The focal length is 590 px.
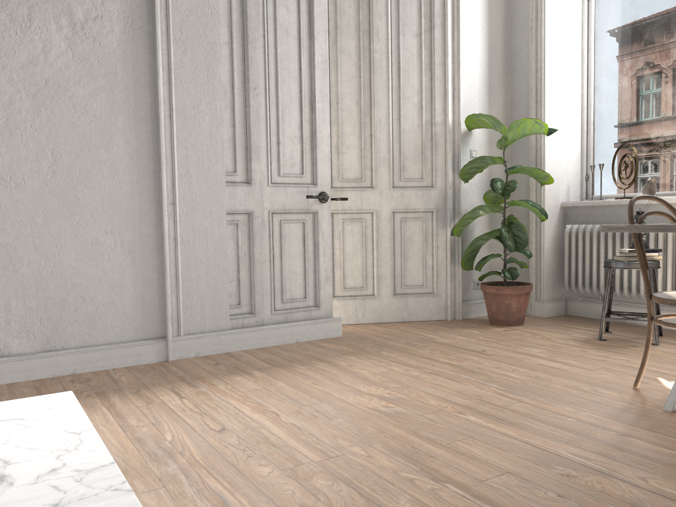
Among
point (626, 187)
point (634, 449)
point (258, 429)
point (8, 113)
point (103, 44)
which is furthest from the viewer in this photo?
point (626, 187)

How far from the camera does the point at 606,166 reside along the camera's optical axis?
482 centimetres

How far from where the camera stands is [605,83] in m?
4.79

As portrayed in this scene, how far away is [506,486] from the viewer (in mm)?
1784

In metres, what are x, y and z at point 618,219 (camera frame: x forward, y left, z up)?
(4.51, -2.16, 0.30)

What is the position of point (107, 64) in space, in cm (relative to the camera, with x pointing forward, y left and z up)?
(329, 130, 109)

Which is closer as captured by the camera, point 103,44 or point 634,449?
point 634,449

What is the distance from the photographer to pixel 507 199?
4.70m

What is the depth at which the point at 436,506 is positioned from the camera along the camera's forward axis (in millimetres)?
1674

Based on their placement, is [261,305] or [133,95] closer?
[133,95]

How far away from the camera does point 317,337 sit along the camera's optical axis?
160 inches

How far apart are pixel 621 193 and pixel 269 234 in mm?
2892

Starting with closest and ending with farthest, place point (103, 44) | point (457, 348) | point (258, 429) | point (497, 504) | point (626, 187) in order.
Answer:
point (497, 504), point (258, 429), point (103, 44), point (457, 348), point (626, 187)

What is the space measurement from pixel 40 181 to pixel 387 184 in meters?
2.47

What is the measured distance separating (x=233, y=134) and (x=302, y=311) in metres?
1.27

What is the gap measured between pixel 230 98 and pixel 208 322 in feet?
4.68

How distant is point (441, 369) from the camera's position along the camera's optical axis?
10.5 feet

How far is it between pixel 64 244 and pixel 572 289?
3726mm

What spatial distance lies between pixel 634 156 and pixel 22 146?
4079 mm

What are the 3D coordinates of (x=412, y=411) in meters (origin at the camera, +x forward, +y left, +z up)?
(2.50, -0.32, -0.65)

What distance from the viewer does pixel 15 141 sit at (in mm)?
3071

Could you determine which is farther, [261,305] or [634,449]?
[261,305]

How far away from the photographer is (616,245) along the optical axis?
14.2ft
